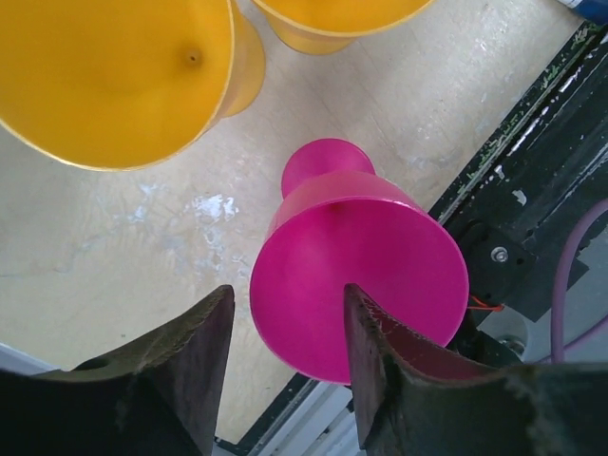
Operator: Need depth of pixel (542, 47) from the camera. Give it in centimeters. Number only.
Robot: 25.8
Operator: Distance between pixel (142, 96) and pixel (582, 319) please
Give it in centimeters. Number only.
Robot: 40.1
Operator: Give me the depth of pixel (510, 114). Give it in centimeters. Number only.
Robot: 27.6
Operator: Give the depth of pixel (582, 319) relative to the camera. Give it in centimeters. Number only.
Robot: 34.0
Operator: How much more remote from the camera is pixel (500, 246) than pixel (142, 96) (centimeters)? Number only.
Robot: 12.9
Operator: Say the depth of pixel (112, 58). Give it in centimeters. Number only.
Robot: 16.7
